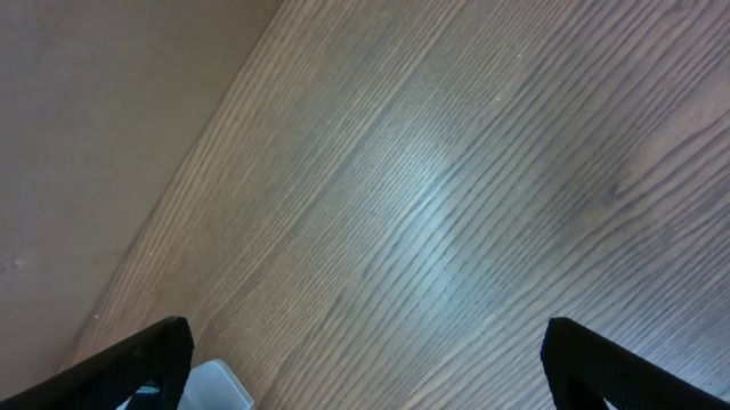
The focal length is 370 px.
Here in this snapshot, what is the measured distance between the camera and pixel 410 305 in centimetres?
36.9

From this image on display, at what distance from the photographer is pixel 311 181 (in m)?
0.399

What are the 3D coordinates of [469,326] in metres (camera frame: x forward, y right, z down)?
(0.351, 0.102, 0.117)

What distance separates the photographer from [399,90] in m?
0.364

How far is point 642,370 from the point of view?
0.065m

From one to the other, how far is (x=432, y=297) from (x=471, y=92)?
19.8cm

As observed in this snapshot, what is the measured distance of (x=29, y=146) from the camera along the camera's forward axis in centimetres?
30.8

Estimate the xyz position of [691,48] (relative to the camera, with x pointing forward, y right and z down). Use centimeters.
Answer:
(28.7, 25.8, -12.2)

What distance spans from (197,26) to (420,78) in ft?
0.715

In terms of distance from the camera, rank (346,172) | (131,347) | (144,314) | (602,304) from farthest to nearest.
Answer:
(144,314) > (346,172) > (602,304) > (131,347)

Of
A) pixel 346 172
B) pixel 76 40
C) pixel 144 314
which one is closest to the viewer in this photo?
pixel 76 40

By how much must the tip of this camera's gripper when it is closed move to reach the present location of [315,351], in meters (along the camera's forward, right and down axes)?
(0.311, -0.051, 0.128)

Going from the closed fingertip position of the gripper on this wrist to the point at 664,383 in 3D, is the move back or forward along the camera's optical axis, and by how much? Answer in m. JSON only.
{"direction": "back", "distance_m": 0.034}

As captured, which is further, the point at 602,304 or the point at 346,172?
the point at 346,172

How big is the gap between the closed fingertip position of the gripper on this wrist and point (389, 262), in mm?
282

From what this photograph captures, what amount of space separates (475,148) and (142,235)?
429 mm

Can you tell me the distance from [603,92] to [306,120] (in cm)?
27.8

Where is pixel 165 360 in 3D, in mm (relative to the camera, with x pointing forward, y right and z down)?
(84, -45, 36)

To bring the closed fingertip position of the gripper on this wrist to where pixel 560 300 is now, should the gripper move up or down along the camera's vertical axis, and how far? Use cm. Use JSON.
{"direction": "down", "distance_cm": 5.0}

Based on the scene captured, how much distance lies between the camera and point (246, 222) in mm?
429

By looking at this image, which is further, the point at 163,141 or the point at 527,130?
the point at 163,141

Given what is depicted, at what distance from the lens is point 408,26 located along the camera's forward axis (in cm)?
35.9

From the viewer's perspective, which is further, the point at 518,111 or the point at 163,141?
the point at 163,141

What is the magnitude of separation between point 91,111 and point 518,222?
396 millimetres

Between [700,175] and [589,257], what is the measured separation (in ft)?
0.337

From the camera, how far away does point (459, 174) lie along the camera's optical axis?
1.144ft

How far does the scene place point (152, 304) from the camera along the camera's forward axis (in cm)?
48.3
